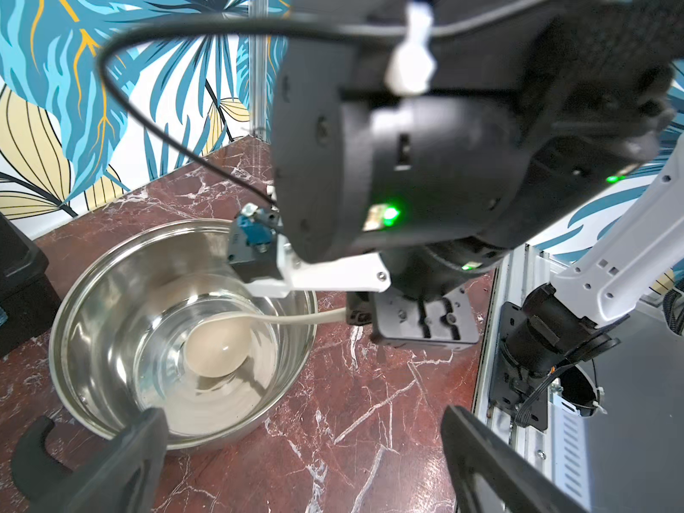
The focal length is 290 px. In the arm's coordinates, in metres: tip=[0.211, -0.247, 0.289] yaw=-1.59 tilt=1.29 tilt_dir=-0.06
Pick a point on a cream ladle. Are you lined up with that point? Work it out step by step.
Cream ladle: at (217, 350)
Spot straight below the gripper: below the image
Error right in the image ≈ -0.075 m
Error up in the image ≈ 0.154 m
Image right, in the arm's axes = (cos(yaw), sin(yaw)) = (cos(-1.59), sin(-1.59)) = (-0.019, -1.000)
Image up, in the arm's axes = (-sin(yaw), cos(yaw)) = (1.000, -0.019)
Move = error right × image right + error up × image up = -0.075 × (-0.019, -1.000) + 0.154 × (1.000, -0.019) = (0.155, 0.072) m
Goal = tip + move = (0.211, -0.247) + (0.155, 0.072) = (0.366, -0.175) m
Length of the move = √(0.155² + 0.072²) = 0.171 m
Lined up (within 0.02 m)? 0.171 ≥ 0.02, so no
